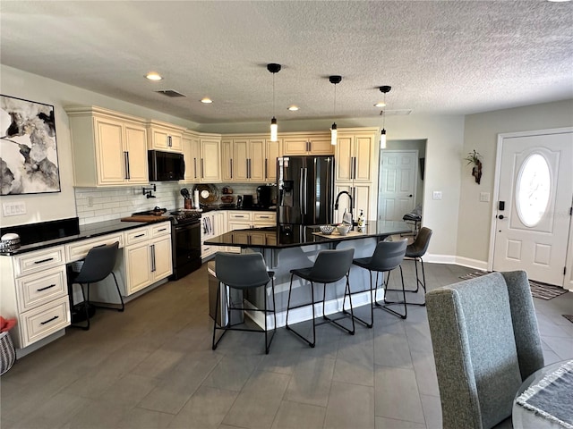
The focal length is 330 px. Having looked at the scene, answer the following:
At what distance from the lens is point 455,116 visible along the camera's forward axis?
5359mm

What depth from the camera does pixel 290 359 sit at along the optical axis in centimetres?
268

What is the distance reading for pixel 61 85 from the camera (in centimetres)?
351

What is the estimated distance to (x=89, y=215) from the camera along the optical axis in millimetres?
3918

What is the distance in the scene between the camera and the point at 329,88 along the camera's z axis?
12.3 feet

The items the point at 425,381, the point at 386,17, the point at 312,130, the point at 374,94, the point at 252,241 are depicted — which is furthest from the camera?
the point at 312,130

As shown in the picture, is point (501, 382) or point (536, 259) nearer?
point (501, 382)

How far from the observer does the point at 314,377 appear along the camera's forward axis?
244 centimetres

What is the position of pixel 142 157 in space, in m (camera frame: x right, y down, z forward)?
(-1.89, -0.75, 4.34)

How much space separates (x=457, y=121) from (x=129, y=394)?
566 centimetres

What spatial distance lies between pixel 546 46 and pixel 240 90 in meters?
2.83

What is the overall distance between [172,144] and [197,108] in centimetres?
65

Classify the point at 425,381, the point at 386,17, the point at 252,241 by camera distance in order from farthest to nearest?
1. the point at 252,241
2. the point at 425,381
3. the point at 386,17

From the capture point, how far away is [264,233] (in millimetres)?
3316

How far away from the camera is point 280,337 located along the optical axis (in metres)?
3.04

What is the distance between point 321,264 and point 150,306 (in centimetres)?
219

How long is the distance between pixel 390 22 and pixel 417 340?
8.48ft

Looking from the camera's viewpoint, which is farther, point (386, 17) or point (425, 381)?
point (425, 381)

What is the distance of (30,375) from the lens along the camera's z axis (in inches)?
96.8

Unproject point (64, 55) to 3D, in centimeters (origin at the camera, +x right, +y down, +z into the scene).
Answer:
(-181, -129, 269)

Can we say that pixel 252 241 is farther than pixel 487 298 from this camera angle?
Yes

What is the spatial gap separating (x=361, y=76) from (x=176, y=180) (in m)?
3.11

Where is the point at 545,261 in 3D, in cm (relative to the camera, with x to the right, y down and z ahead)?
(356, 65, 453)
